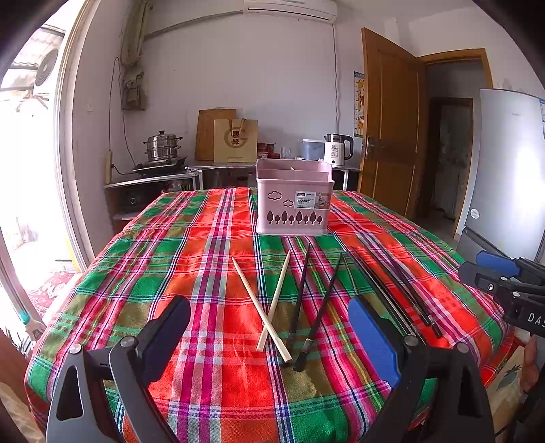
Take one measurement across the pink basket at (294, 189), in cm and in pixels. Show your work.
Real size ≈ 14.0 cm
Opposite edges: (258, 196), (330, 198)
Size in pixels = √((330 - 258)² + (198 - 196)²) = 72 px
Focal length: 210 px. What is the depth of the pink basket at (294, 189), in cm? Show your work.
Depth = focal length × real size / size in pixels = 210 × 14.0 / 72 = 40.8 cm
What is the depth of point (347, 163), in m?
1.471
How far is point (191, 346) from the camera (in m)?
0.180
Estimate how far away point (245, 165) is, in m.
1.289
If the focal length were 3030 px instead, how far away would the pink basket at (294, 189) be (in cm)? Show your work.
Depth = focal length × real size / size in pixels = 3030 × 14.0 / 72 = 589.2 cm
